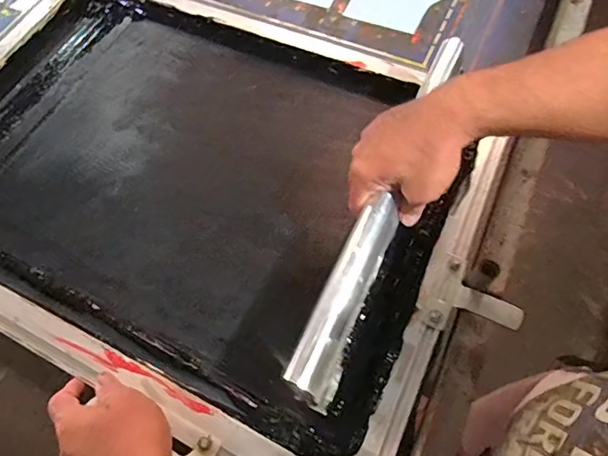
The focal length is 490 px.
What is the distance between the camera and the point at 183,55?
0.71 m

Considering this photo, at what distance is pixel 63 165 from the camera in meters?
0.66

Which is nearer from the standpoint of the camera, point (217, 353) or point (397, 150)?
point (397, 150)

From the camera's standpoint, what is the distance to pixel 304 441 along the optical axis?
489 millimetres

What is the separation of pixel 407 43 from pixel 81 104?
49.9cm

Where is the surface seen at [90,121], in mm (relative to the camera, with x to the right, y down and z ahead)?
(-314, -156, 694)

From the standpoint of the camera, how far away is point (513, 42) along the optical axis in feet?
2.42

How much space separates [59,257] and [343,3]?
572 mm

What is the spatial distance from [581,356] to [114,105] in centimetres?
73.0

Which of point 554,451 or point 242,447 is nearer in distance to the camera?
point 554,451

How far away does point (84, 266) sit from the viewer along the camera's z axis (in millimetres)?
579

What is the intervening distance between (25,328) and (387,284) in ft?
1.29

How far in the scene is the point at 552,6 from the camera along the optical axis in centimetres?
75.7

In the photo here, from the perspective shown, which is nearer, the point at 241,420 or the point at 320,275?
the point at 241,420

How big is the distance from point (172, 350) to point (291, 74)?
399mm

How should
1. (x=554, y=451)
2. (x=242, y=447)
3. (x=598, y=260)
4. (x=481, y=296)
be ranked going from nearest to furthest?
(x=554, y=451)
(x=242, y=447)
(x=481, y=296)
(x=598, y=260)

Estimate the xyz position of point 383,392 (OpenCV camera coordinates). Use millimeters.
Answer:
(75, 156, 492)

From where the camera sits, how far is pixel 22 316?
1.736ft

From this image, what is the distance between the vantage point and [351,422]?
48.7 centimetres

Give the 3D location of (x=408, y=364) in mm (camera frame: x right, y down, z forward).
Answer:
(101, 133, 504)

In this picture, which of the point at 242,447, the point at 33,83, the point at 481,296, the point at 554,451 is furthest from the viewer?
the point at 33,83

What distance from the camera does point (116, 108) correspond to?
69.6 cm

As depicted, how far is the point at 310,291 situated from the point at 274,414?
0.13 m
